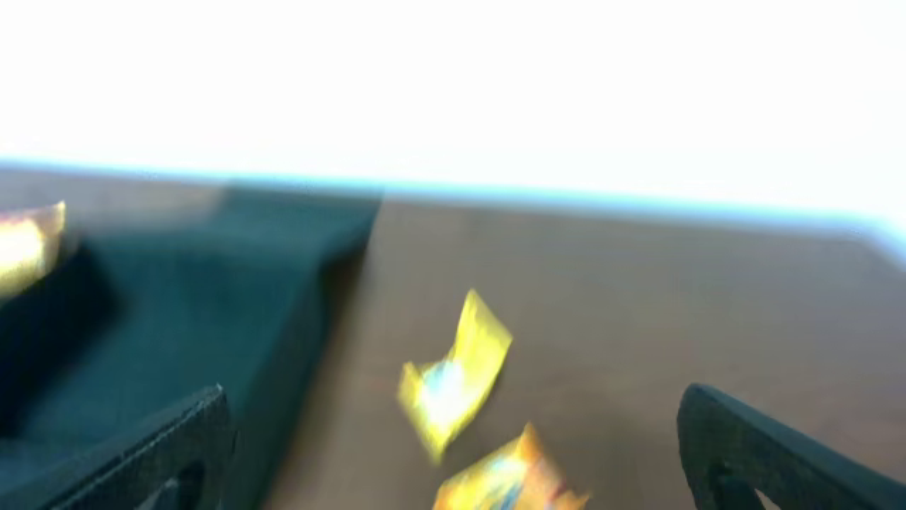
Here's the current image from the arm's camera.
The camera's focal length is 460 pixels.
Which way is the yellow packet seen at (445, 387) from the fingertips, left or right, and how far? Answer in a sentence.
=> The sideways correction needed to align the end effector with the yellow packet seen at (445, 387) is 0.004 metres left.
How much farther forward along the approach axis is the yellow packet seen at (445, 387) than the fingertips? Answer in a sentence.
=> Looking down the gripper's axis, the fingertips are behind the yellow packet seen at (445, 387) by 0.176 metres.
